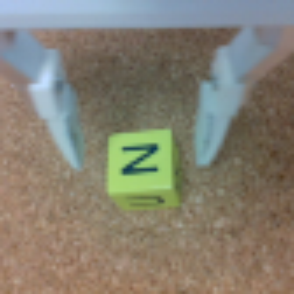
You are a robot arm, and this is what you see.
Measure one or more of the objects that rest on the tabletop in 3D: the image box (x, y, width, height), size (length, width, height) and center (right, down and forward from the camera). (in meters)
1. yellow-green letter cube: [108, 130, 74, 80]; [0.036, 0.035, 0.037]; [0.001, 0.015, 0.208] m

